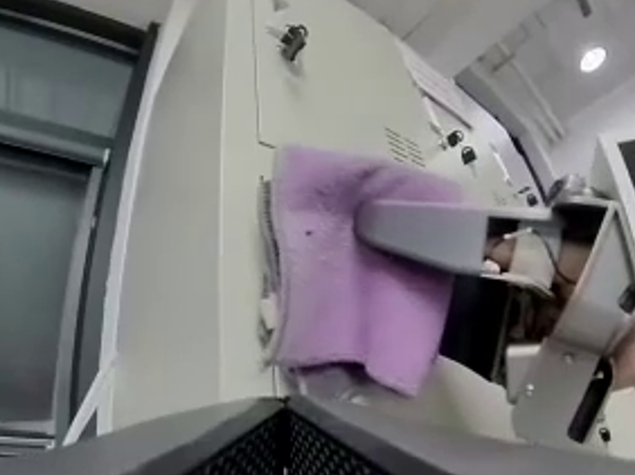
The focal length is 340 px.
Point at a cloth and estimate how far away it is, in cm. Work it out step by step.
Position in the image: (354, 305)
Opposite edges: (275, 258), (451, 287)
Apparent size = √((451 − 275)² + (287 − 258)²) = 178 px
Real size ≈ 10.0 cm
Distance = focal length × real size / apparent size = 340 × 10.0 / 178 = 19.1 cm
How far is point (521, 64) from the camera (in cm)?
424.8
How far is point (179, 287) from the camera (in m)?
0.246
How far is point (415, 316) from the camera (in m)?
0.176
